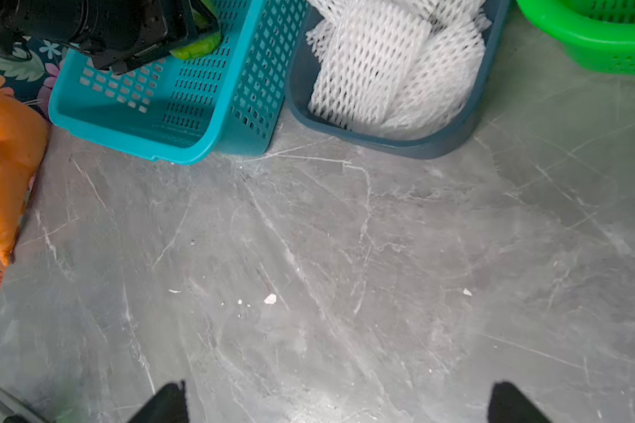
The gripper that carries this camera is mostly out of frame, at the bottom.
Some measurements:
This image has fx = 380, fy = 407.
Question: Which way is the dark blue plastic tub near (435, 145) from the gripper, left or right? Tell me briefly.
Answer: right

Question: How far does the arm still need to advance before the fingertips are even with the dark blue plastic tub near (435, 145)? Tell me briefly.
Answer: Close to 19.3 cm.

